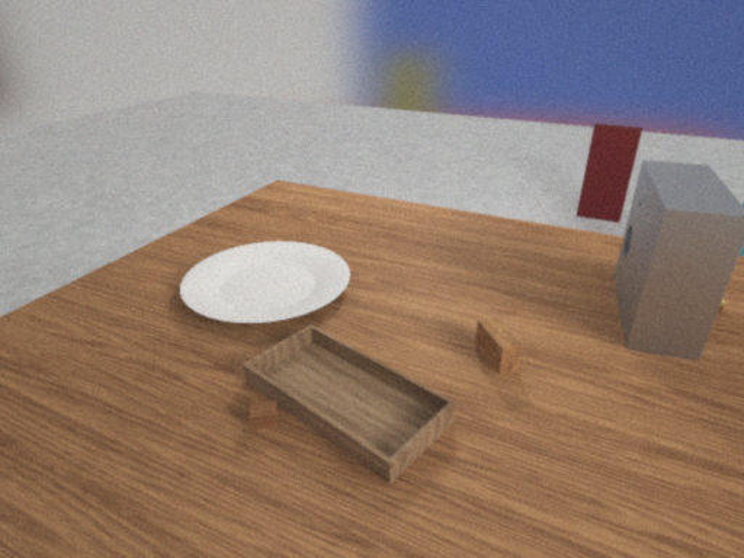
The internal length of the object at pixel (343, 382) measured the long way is 19.5 cm.
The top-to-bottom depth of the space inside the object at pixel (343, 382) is 2.1 cm.
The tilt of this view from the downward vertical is 61°.
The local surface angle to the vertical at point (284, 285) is 90°.
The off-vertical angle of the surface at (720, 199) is 90°.
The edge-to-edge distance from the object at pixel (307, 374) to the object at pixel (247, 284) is 3.6 cm.
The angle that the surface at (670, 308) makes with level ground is 90°.
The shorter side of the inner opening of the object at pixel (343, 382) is 9.1 cm.
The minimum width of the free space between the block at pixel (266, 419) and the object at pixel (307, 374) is 0.8 cm.
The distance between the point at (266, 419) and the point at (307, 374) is 8.3 cm.
